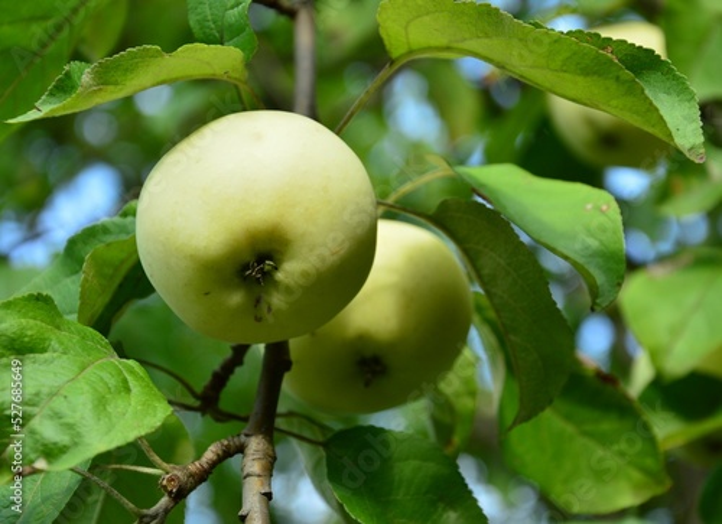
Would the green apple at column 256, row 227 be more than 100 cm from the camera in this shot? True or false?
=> false
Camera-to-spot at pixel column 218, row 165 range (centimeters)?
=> It's roughly 46.4 cm from the lens.
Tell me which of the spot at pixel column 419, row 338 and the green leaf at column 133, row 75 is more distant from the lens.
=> The spot at pixel column 419, row 338, I'd say.
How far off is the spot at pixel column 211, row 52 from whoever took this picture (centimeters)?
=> Roughly 48.6 cm from the viewpoint.
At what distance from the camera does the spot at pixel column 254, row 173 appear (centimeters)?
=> The camera is 46.1 cm from the spot at pixel column 254, row 173.
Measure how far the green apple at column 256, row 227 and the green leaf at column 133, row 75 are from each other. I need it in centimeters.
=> It's about 5.9 cm.
